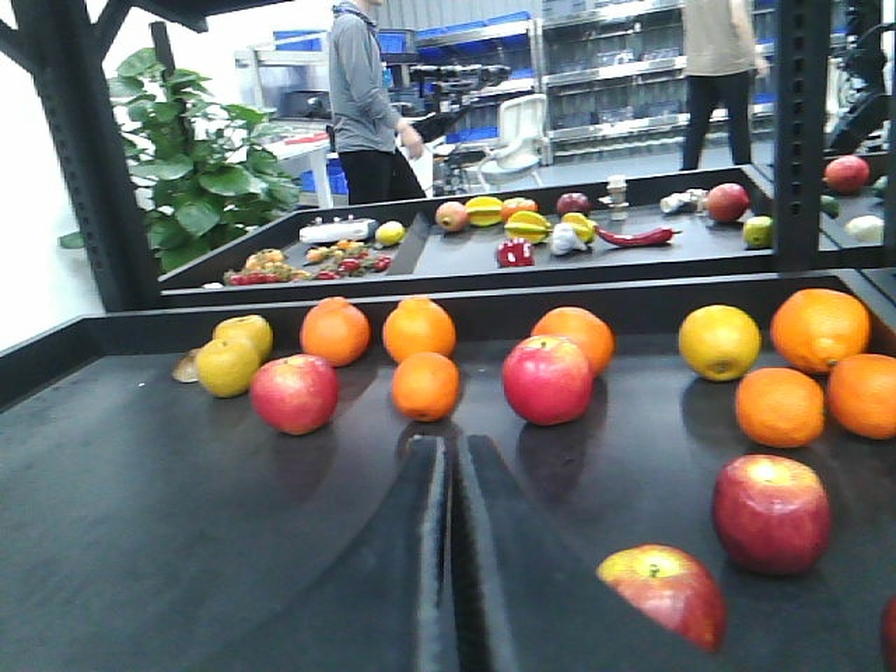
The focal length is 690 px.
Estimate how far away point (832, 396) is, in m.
0.64
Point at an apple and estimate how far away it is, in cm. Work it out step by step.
Position in the image: (770, 497)
Edges: (772, 455), (772, 574)
Apparent size = 574 - 455 = 119 px
True size ≈ 8.0 cm
Distance from the camera = focal length * true size / apparent size = 690 * 8.0 / 119 = 46.4 cm
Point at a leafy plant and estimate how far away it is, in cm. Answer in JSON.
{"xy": [206, 178], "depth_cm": 245.6}
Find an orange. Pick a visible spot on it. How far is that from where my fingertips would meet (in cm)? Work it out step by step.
Where the fingertips would meet: at (446, 487), depth ≈ 12.0 cm
Orange: at (822, 325), depth ≈ 72.4 cm
Forward = object depth - fingertip depth = 72.4 - 12.0 = 60.4 cm
Right of the fingertips ≈ 39.1 cm
Down from the fingertips ≈ -2.0 cm
Distance = sqrt(forward^2 + right^2 + down^2) = sqrt(60.4^2 + 39.1^2 + (-2.0)^2) = 72.0 cm
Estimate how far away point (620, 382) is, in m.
0.81
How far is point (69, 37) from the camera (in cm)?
104.9
